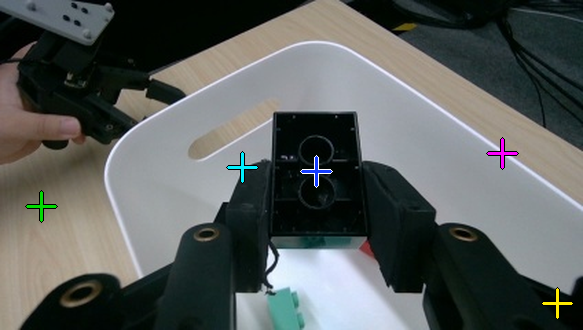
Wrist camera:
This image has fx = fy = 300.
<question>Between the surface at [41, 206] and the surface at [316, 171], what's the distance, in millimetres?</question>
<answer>about 364 mm</answer>
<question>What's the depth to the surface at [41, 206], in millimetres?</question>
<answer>about 326 mm</answer>
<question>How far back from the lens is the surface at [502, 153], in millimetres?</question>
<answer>about 159 mm</answer>
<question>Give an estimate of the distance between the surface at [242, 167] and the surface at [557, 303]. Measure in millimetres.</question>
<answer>about 239 mm</answer>
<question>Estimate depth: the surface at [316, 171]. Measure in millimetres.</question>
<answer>about 102 mm</answer>
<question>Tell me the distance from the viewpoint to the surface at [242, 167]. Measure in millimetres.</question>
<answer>about 277 mm</answer>
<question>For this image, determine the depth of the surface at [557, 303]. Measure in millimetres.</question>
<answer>about 60 mm</answer>
